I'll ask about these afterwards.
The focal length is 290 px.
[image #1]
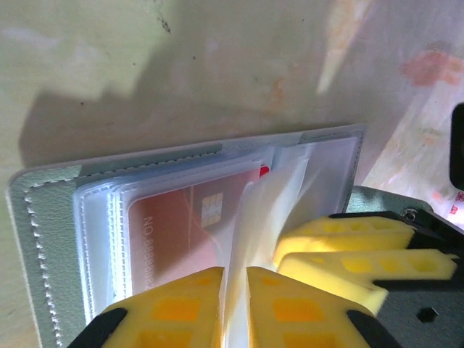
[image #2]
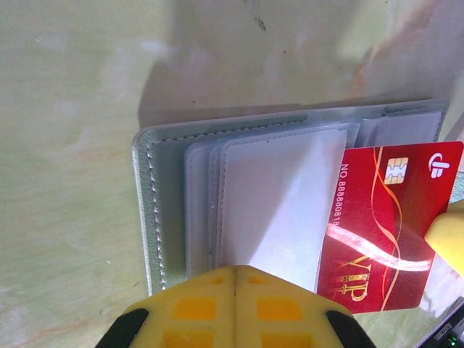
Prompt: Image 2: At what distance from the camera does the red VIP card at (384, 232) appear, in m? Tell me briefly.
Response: The camera is 0.124m from the red VIP card at (384, 232).

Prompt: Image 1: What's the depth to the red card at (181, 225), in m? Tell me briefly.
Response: Depth: 0.086m.

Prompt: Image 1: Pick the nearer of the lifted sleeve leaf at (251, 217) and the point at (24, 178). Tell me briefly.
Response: The point at (24, 178) is nearer the lens.

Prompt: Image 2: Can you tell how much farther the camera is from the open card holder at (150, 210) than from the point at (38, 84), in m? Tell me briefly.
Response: Approximately 0.023m.

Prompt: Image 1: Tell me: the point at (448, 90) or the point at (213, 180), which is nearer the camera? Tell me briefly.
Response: The closer one is the point at (213, 180).

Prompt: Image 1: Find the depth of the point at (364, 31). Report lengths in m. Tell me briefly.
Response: 0.133m or so.

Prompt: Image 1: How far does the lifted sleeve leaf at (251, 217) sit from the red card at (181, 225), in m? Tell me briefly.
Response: Close to 0.035m.

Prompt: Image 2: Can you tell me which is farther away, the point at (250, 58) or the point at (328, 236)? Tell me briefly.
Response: Looks like the point at (328, 236).

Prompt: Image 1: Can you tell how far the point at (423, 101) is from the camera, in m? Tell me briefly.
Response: Close to 0.223m.

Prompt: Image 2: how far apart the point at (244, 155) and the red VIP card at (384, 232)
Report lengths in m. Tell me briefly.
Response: About 0.082m.

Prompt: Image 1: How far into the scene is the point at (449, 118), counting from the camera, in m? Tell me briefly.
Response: The camera is 0.295m from the point at (449, 118).

